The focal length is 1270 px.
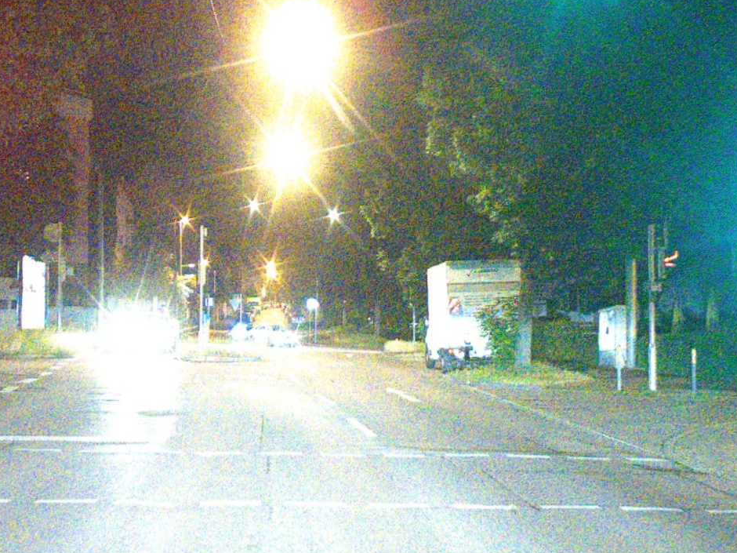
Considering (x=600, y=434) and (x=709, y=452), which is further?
(x=600, y=434)

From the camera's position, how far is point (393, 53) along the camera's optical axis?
47.1 meters

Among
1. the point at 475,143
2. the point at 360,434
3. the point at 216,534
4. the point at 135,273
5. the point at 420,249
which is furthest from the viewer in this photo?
the point at 135,273

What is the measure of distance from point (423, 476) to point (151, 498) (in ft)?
10.1

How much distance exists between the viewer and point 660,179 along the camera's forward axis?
99.2ft

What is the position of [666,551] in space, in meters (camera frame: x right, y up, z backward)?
(1.98, -1.74, -8.49)

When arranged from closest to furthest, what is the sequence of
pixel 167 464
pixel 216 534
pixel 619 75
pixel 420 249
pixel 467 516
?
1. pixel 216 534
2. pixel 467 516
3. pixel 167 464
4. pixel 619 75
5. pixel 420 249

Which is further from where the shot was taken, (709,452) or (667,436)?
(667,436)

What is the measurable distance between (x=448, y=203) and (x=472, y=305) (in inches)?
463

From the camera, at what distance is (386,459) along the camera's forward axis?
45.5 ft

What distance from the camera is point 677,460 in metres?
14.4

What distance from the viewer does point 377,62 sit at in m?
46.4

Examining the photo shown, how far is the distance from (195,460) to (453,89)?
70.3 ft

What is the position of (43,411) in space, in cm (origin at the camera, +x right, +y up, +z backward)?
(-511, -202, -1963)

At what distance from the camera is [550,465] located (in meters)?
13.5

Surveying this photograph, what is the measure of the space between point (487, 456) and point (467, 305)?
2075cm

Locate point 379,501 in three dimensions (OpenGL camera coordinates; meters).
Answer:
(0.09, -1.78, -10.50)

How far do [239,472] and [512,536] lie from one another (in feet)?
13.7

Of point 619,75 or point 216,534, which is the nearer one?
point 216,534

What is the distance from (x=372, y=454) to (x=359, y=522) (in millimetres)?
5032

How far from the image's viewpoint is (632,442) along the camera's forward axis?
53.7ft

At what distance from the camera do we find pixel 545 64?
2852 cm

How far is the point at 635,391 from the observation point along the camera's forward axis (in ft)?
86.3
